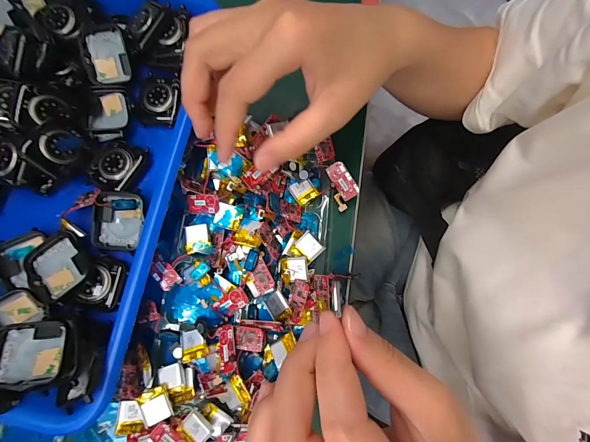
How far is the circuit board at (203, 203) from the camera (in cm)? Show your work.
Opposite edges: (187, 204), (219, 204)
Real size ≈ 2.4 cm
Size in pixels = 219 − 187 = 32 px
Focal length ≈ 310 px
Depth = focal length × real size / size in pixels = 310 × 2.4 / 32 = 23.2 cm
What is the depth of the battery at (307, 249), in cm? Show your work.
Opposite edges: (294, 254), (313, 236)
Real size ≈ 2.0 cm
Size in pixels = √((313 − 294)² + (254 − 236)²) = 26 px
Depth = focal length × real size / size in pixels = 310 × 2.0 / 26 = 23.8 cm
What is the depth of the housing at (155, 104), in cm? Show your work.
Opposite edges: (157, 77), (157, 126)
Real size ≈ 3.9 cm
Size in pixels = 126 − 77 = 49 px
Depth = focal length × real size / size in pixels = 310 × 3.9 / 49 = 24.7 cm
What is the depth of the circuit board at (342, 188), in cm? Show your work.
Opposite edges: (330, 165), (346, 208)
Real size ≈ 3.6 cm
Size in pixels = √((346 − 330)² + (208 − 165)²) = 46 px
Depth = focal length × real size / size in pixels = 310 × 3.6 / 46 = 24.3 cm
